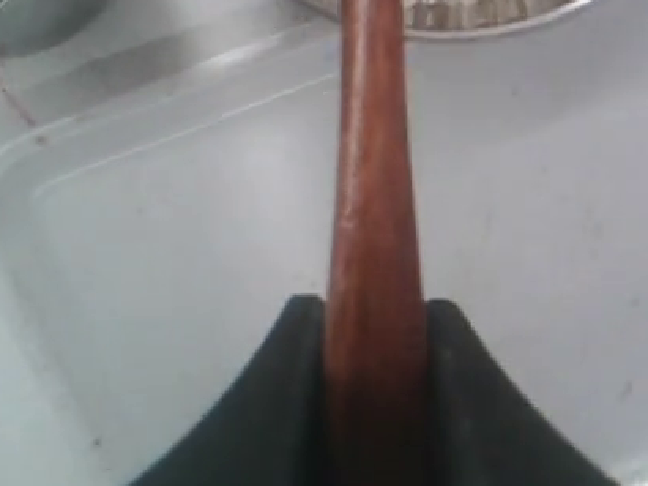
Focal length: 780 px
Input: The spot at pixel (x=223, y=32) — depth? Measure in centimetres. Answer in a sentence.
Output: Seen from the camera, the spot at pixel (x=223, y=32) lies at a depth of 23.6 centimetres.
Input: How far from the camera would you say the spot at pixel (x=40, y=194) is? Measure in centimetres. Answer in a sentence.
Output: The spot at pixel (x=40, y=194) has a depth from the camera of 24.7 centimetres.
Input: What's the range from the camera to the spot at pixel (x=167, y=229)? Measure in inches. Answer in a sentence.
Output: The distance from the camera to the spot at pixel (x=167, y=229) is 9.8 inches.
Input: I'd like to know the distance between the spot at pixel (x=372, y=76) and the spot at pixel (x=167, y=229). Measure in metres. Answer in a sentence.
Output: The spot at pixel (x=372, y=76) and the spot at pixel (x=167, y=229) are 0.165 metres apart.
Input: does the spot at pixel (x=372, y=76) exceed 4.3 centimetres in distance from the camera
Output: yes
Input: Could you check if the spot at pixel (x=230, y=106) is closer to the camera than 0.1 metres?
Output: no
